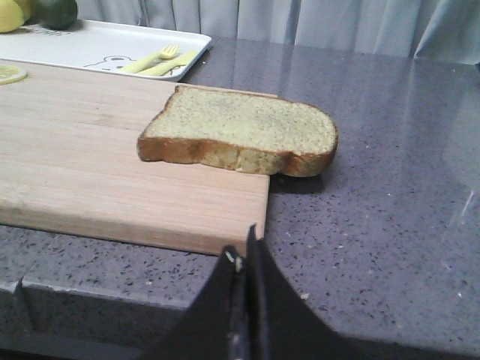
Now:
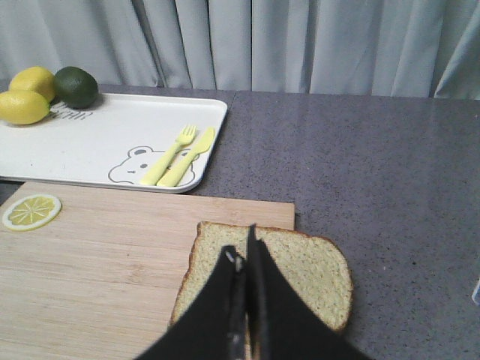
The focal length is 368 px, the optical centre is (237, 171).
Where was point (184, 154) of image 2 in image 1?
[164, 64]
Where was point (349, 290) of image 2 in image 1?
[334, 135]
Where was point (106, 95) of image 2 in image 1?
[85, 22]
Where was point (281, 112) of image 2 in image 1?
[265, 52]
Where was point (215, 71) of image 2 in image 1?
[201, 15]
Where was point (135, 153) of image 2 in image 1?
[111, 59]
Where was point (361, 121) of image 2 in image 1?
[344, 64]
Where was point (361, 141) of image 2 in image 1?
[344, 74]
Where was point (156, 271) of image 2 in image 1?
[127, 120]
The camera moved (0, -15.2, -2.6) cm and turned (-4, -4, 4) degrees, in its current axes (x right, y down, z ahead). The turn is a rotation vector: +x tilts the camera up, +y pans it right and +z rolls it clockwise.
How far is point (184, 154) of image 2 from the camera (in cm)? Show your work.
In image 1: (164, 64)
Lens distortion: small
Without the rotation = (164, 64) rotated by (4, 4, -4) degrees = (181, 42)
Shift in y = 42 - 154 = -112 px
Pixels from centre = 42 - 171 = -129 px
Depth = (focal length · move down - pixels from centre · move ahead) / shift = (368 · (-15.2) - (-129) · (-2.6)) / (-112) = (-5593.6 - 335.4) / (-112) = -5929 / (-112) = 52.9 cm
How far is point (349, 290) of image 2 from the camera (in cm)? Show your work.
In image 1: (334, 135)
Lens distortion: small
Without the rotation = (334, 135) rotated by (4, 4, -4) degrees = (359, 100)
Shift in y = 100 - 290 = -190 px
Pixels from centre = 100 - 171 = -71 px
Depth = (focal length · move down - pixels from centre · move ahead) / shift = (368 · (-15.2) - (-71) · (-2.6)) / (-190) = (-5593.6 - 184.6) / (-190) = -5778.2 / (-190) = 30.4 cm
